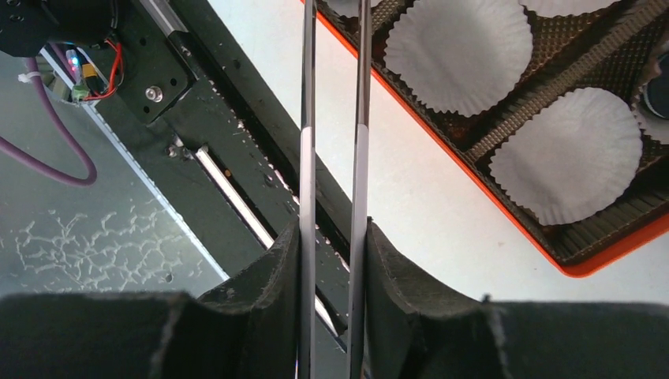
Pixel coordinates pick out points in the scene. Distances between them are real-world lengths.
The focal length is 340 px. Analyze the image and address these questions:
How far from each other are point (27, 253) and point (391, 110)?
0.470 m

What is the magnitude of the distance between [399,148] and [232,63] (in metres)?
0.160

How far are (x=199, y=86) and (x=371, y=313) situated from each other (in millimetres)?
265

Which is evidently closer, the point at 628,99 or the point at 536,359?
the point at 536,359

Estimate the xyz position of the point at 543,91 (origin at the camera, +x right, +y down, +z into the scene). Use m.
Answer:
(0.122, -0.058, 0.199)

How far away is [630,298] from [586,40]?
21.4 cm

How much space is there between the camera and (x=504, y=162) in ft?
0.799

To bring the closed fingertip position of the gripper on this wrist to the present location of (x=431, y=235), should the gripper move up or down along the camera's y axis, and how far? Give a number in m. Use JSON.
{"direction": "down", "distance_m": 0.023}

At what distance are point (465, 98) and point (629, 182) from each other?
0.124 meters

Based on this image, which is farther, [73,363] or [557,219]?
[557,219]

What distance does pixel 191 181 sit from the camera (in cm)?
32.5

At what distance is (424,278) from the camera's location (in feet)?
0.282

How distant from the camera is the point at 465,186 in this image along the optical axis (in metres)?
0.274

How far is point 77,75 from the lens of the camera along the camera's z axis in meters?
0.313

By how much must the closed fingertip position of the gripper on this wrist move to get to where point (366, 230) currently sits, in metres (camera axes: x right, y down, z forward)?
(0.012, -0.002, -0.024)

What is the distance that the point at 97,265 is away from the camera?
0.393 m

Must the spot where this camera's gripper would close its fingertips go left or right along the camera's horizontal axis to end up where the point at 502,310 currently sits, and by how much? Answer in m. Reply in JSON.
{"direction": "right", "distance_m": 0.018}

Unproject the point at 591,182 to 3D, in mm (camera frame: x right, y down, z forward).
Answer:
(181, -5, 240)

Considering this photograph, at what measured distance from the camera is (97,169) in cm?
34.5

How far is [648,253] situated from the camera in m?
0.261

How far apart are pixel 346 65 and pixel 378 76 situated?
0.066 meters

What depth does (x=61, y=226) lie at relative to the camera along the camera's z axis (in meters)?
0.385

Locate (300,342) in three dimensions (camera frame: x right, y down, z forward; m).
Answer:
(-0.012, 0.050, 0.111)

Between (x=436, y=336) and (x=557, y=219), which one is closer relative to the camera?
(x=436, y=336)

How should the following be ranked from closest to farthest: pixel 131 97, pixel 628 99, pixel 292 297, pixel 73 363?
1. pixel 73 363
2. pixel 292 297
3. pixel 628 99
4. pixel 131 97

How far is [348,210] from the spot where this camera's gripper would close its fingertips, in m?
0.159

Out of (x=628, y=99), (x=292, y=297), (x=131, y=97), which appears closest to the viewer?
(x=292, y=297)
